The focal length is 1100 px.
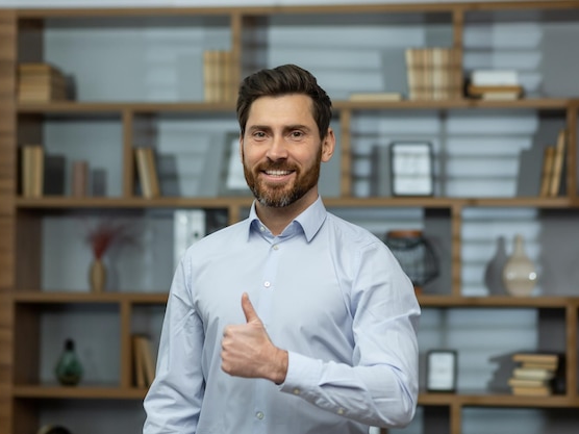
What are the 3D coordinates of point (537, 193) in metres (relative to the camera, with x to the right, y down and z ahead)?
(1.07, -0.10, 4.74)

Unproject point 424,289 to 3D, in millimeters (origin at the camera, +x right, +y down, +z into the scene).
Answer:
(584, 316, 4771)

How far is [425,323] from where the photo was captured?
15.7ft

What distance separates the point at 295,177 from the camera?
1845 mm

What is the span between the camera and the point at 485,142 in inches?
188

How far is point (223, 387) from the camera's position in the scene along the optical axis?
73.8 inches

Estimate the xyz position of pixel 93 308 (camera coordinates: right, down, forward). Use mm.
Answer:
(-880, 411, 4941)

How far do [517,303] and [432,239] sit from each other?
19.4 inches

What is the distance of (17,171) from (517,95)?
7.06 feet

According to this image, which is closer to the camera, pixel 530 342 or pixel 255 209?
pixel 255 209

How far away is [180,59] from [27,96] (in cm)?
70

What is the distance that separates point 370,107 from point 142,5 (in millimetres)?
1100

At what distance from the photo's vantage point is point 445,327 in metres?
4.76

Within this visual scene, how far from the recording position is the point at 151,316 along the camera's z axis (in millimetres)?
4885

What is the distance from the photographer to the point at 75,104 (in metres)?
4.69

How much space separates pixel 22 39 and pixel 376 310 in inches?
135

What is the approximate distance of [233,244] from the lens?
1.97 m

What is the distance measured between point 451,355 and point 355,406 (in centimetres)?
301

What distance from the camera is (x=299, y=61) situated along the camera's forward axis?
4890mm

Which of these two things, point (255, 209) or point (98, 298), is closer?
point (255, 209)

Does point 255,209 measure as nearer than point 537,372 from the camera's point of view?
Yes
